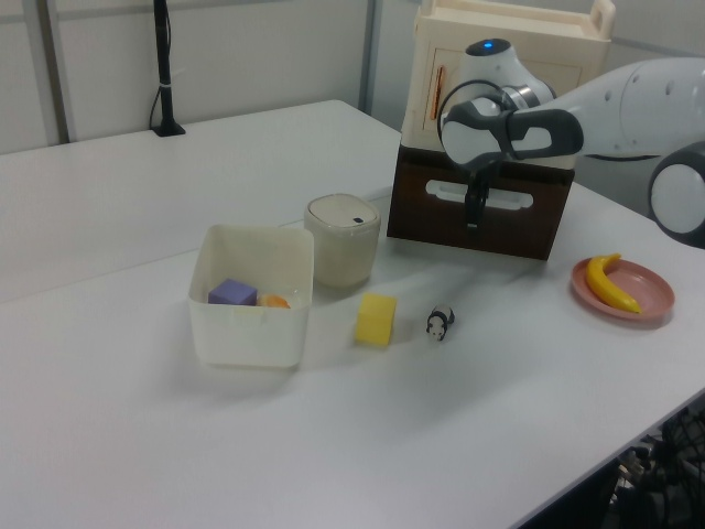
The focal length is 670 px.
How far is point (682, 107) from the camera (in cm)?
69.3
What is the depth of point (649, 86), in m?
0.728
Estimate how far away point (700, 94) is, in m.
0.680
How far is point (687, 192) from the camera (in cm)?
63.2
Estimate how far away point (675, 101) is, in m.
0.698
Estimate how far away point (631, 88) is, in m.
0.749
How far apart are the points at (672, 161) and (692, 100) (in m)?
0.078
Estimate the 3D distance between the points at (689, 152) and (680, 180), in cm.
2.9
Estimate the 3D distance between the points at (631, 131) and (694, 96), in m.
0.083
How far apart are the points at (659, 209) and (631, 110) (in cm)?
14.0
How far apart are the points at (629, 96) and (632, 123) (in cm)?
3.1
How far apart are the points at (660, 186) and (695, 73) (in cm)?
13.3
